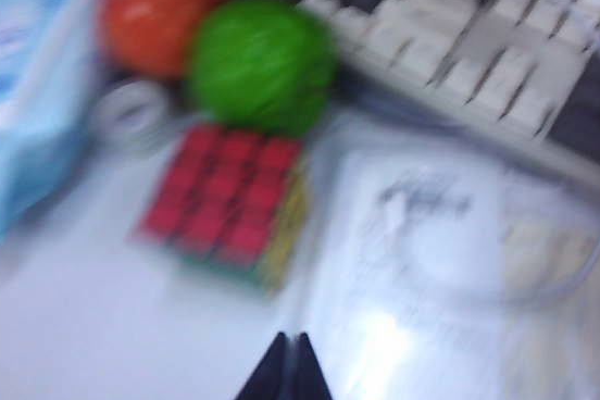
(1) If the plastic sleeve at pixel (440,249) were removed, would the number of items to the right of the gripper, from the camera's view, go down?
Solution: yes
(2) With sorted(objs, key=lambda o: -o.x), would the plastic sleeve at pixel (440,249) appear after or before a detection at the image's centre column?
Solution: before
